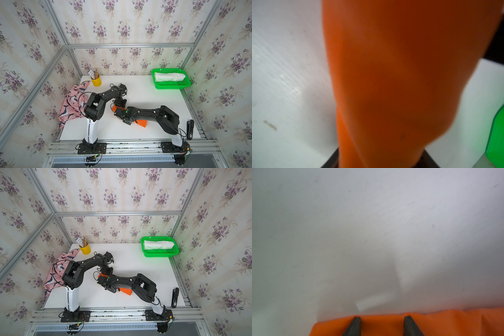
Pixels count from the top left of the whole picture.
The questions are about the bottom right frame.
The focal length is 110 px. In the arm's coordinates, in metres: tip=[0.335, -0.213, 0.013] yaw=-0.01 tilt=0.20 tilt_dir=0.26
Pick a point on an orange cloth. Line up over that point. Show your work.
Orange cloth: pixel (381, 332)
Where the gripper would land: (384, 320)
Gap right in the image: about -0.004 m
Gap up in the image: about -0.004 m
Image right, in the arm's axes = (cos(yaw), sin(yaw)) = (cos(-0.01), sin(-0.01)) = (1.000, -0.010)
Image up, in the arm's axes = (-sin(yaw), cos(yaw)) = (0.010, 1.000)
Move = gap right * image right + gap up * image up = -0.004 * (1.000, -0.010) + (-0.004) * (0.010, 1.000) = (-0.004, -0.004) m
New position = tip + move = (0.335, -0.213) + (-0.004, -0.004) = (0.331, -0.217) m
Length of the move = sqrt((-0.004)^2 + (-0.004)^2) = 0.006 m
Lined up already (within 0.02 m)? 0.006 < 0.02, so yes
